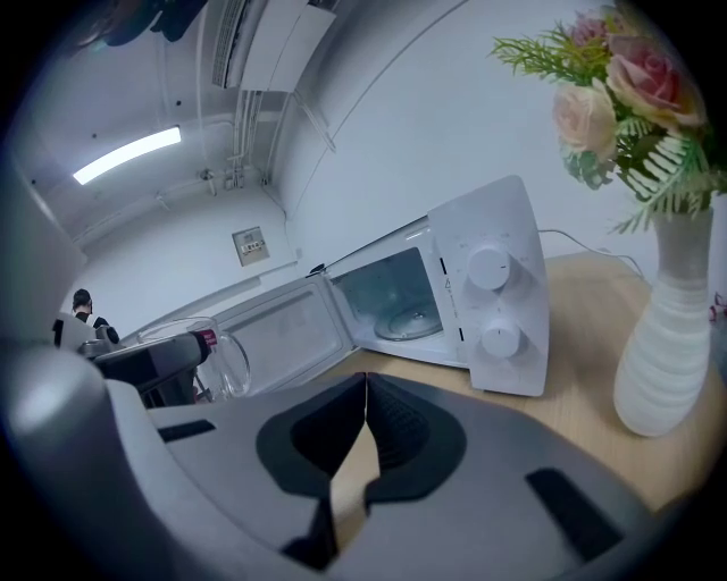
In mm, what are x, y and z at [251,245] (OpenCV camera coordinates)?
(-1860, -726, 2423)

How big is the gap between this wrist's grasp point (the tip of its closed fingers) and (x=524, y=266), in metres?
0.165

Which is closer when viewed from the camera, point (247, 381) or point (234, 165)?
point (247, 381)

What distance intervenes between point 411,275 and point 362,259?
295mm

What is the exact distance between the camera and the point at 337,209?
1568 mm

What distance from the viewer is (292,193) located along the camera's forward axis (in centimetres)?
218.6

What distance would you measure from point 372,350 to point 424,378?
0.197 meters

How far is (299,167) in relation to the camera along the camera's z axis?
1.792m

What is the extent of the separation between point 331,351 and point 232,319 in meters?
0.262

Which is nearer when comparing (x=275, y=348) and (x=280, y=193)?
(x=275, y=348)

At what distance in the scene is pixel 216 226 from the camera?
6.848 ft

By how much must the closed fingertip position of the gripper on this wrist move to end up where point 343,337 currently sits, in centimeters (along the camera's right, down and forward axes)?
(-5.9, 8.0, 36.8)

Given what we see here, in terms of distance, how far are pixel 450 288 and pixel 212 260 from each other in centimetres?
308.1

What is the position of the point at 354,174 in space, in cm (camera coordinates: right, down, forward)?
(-9.7, -94.1, 122.9)

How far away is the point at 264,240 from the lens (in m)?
2.549

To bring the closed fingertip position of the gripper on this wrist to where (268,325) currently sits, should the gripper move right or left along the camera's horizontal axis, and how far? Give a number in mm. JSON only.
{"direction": "left", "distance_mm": 230}

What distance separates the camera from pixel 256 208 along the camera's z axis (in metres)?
2.472

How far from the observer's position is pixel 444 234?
0.165m

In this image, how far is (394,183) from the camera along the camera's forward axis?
1.014 meters

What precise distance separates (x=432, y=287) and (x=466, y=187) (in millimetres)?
807

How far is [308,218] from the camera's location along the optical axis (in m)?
2.071

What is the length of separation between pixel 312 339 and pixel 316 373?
0.093 metres

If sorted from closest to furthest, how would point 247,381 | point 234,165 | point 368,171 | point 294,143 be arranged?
point 247,381 < point 368,171 < point 294,143 < point 234,165

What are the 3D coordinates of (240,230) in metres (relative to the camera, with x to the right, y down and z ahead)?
(-2.038, -0.962, 2.318)

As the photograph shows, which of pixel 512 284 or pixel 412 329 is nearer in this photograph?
pixel 512 284

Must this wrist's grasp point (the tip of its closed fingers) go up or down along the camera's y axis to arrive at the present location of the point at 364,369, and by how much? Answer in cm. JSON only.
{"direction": "down", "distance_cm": 13.7}

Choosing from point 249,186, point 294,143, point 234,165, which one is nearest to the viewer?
point 294,143
